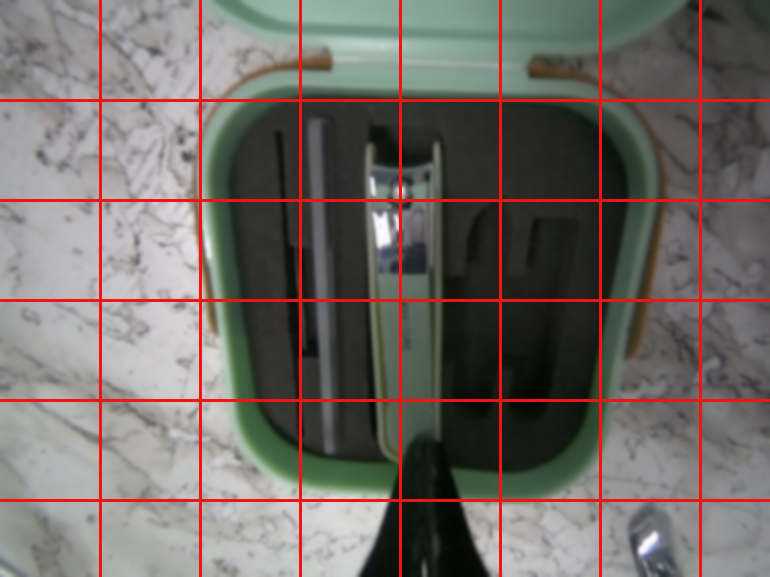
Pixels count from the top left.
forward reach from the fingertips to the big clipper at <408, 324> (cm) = 1.1
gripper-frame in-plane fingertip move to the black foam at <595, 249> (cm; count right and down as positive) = [4.3, -5.7]
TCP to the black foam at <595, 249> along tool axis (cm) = 1.7
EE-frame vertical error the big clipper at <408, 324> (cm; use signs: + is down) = -3.9
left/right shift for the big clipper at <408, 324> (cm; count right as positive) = -0.6
